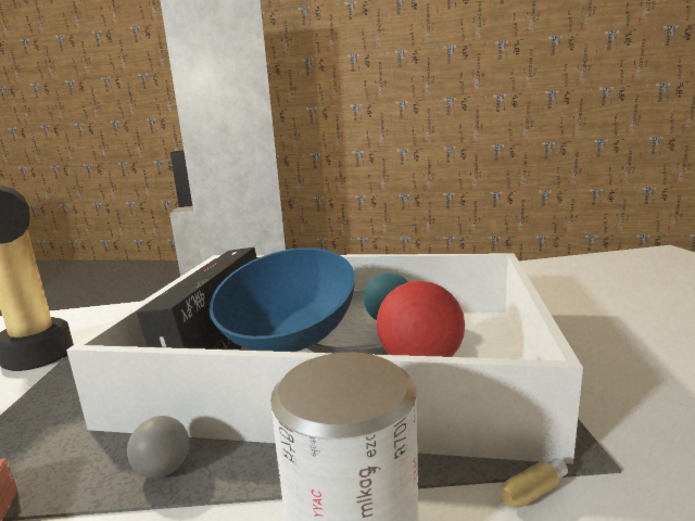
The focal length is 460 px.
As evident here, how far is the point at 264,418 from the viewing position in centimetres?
35.0

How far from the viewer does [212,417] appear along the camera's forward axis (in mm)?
358

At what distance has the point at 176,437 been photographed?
0.32 m

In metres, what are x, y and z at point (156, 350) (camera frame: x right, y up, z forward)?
(-0.147, -0.069, 0.353)

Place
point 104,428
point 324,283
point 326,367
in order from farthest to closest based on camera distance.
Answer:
point 324,283 → point 104,428 → point 326,367

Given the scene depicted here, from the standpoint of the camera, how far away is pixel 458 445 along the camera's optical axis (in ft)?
1.07

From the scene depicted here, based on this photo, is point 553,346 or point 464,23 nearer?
point 553,346

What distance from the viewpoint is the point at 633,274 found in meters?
0.67

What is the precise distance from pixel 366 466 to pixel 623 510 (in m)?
0.19

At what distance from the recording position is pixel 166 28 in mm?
1846

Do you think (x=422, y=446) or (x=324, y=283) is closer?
(x=422, y=446)

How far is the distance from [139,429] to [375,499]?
0.19m

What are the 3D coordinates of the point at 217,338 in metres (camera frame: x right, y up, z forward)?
(-0.127, -0.076, 0.450)

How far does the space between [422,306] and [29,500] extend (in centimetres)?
30.9

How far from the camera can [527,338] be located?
16.79 inches

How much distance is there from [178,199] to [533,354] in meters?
2.67

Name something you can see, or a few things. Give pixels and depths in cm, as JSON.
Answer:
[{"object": "plug", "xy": [532, 482], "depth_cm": 28.3}, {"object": "bowl", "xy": [283, 300], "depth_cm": 48.1}, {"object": "ball", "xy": [158, 446], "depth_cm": 30.9}]

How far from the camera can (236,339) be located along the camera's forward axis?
15.08 inches
